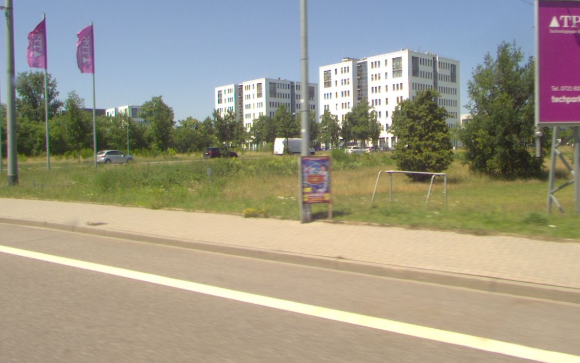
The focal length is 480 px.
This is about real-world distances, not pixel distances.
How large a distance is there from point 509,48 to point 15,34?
4455cm

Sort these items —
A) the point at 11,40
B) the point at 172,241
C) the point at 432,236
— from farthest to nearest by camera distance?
1. the point at 11,40
2. the point at 172,241
3. the point at 432,236

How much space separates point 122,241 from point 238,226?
205 cm

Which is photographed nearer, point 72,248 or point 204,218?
point 72,248

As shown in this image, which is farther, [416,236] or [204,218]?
[204,218]

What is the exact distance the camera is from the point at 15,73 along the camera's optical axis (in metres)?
20.1

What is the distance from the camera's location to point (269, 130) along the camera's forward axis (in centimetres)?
7838

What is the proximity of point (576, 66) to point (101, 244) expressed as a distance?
47.1 feet

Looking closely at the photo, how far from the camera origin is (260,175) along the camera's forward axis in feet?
160

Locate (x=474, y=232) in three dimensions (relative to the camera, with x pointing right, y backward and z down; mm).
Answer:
(3024, -7775, 808)

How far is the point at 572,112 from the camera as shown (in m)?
14.6

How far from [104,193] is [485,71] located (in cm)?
4424

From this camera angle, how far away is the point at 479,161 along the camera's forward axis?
48990 millimetres

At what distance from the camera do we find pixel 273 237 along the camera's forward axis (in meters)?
8.08

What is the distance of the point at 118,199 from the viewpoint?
13515mm

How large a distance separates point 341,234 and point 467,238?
203cm

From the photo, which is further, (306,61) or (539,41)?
(539,41)

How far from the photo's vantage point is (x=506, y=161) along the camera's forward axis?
45.4m

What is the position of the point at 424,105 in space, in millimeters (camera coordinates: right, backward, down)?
(12632, -44064, -6829)

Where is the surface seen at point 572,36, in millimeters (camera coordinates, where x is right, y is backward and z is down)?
(8862, -14416, -4333)

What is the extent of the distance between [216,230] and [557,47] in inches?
479

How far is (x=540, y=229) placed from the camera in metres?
7.73

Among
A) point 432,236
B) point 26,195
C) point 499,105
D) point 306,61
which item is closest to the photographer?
point 432,236
